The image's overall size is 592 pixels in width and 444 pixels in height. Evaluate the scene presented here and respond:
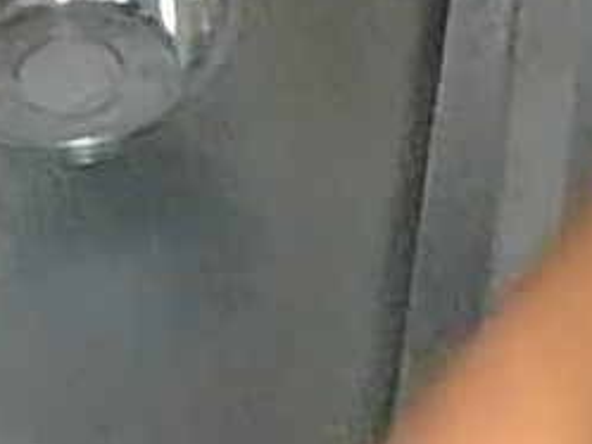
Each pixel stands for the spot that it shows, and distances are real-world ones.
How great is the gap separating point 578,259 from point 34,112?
52.4cm

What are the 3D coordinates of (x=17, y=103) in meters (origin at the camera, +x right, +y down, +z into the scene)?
(-0.147, -0.063, 0.802)

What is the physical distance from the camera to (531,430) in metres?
0.329

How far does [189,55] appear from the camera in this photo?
0.776m

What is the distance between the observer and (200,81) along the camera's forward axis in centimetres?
76.1

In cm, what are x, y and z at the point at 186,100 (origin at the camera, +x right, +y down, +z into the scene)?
(-5.4, -6.0, 75.5)

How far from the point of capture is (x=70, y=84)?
2.702 ft

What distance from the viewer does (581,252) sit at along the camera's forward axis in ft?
1.084

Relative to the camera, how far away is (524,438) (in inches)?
12.98

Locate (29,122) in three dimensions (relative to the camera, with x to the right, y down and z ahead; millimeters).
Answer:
(-141, -53, 805)

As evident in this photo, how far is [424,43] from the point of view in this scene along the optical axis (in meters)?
0.962

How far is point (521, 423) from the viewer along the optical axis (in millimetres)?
329

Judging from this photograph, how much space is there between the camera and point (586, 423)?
32.7 cm
